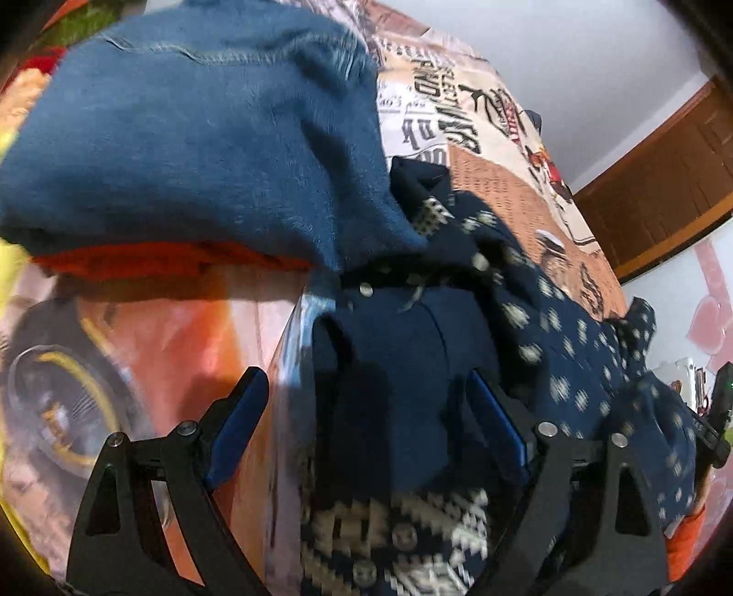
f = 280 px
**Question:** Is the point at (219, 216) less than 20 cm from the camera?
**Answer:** yes

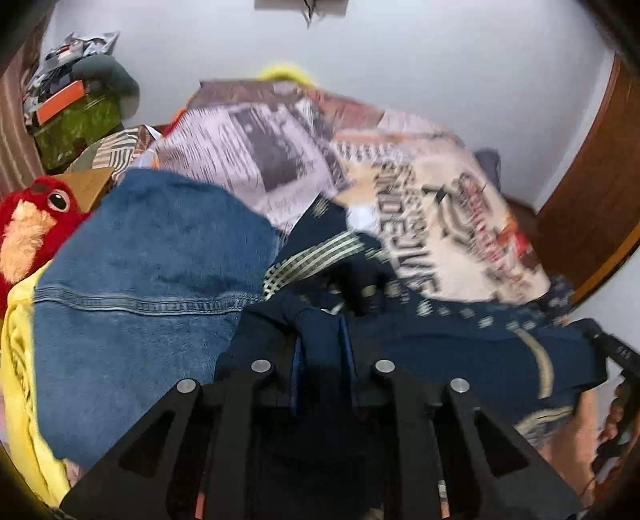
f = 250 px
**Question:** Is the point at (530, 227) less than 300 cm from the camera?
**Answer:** yes

